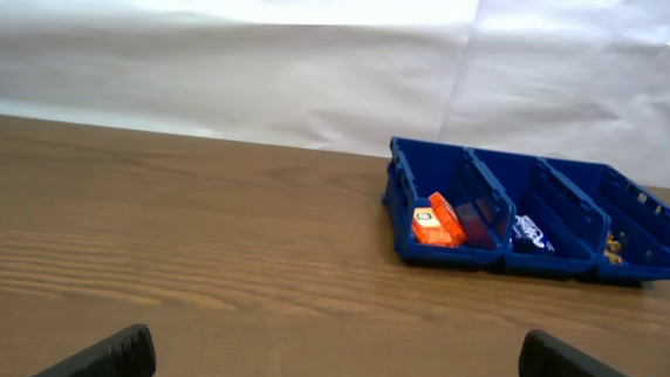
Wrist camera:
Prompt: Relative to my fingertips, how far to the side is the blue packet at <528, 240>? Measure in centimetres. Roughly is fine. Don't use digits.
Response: nineteen centimetres to the right

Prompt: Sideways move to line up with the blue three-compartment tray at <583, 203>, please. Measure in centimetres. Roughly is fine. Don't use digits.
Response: twenty-five centimetres to the right

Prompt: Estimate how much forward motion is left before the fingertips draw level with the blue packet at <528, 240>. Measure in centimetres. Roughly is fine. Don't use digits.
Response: twenty-nine centimetres

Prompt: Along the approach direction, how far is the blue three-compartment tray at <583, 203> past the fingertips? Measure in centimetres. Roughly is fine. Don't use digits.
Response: thirty centimetres

